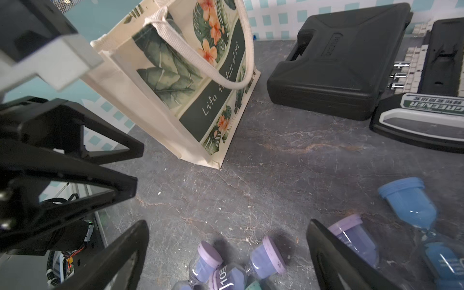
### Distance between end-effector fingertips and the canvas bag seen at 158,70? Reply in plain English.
0.202 metres.

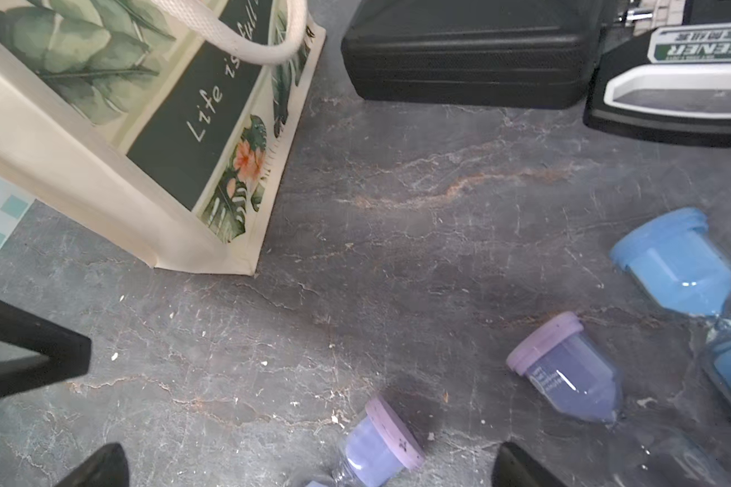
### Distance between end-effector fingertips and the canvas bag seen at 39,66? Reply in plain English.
0.212 metres.

